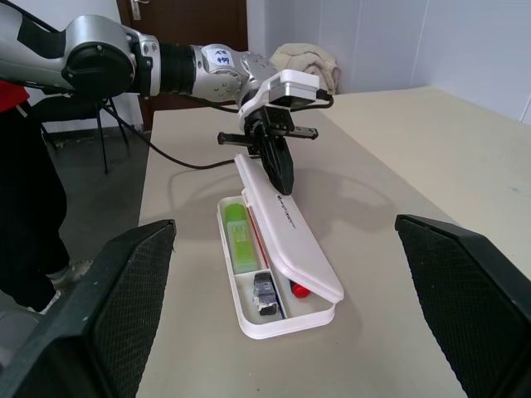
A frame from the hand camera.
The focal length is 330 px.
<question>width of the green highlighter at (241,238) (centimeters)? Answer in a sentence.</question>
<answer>It's about 2.4cm across.</answer>
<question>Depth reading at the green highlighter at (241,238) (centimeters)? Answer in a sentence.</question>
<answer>It's 35.9cm away.</answer>
